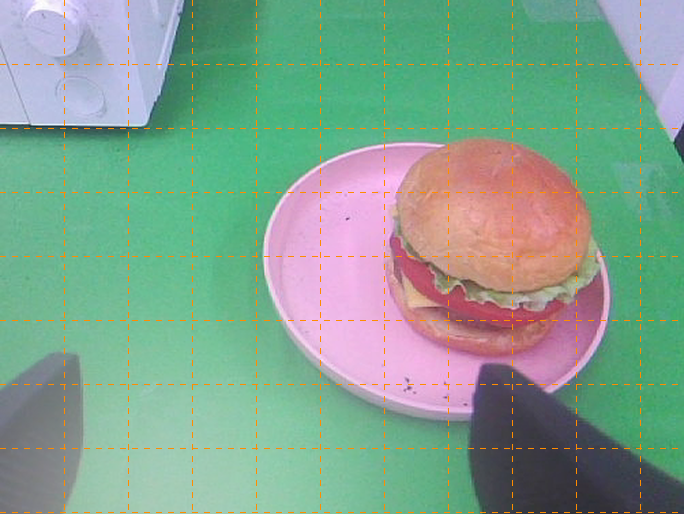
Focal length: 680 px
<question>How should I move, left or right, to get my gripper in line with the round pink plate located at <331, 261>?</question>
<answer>The round pink plate located at <331, 261>? right.</answer>
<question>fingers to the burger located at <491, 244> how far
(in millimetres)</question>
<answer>I estimate 248 millimetres.</answer>
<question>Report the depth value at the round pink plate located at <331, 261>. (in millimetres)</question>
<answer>About 448 millimetres.</answer>
